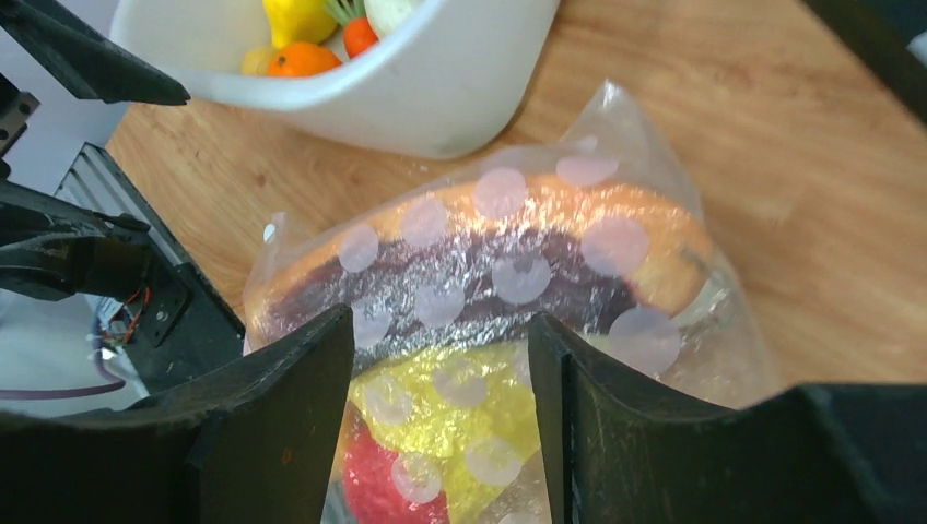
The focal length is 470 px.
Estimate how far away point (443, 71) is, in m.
0.255
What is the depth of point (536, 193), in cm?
20.7
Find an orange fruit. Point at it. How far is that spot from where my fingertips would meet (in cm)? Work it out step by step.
Where the fingertips would meet: pixel (440, 316), depth ≈ 14.9 cm
Orange fruit: pixel (304, 59), depth ≈ 38.5 cm
Ahead = object depth − fingertip depth = 38.5 − 14.9 = 23.6 cm
Right of the fingertips ≈ -12.1 cm
Down from the fingertips ≈ -18.3 cm
Distance = √(ahead² + right² + down²) = √(23.6² + (-12.1)² + (-18.3)²) = 32.2 cm
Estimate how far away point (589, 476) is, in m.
0.077
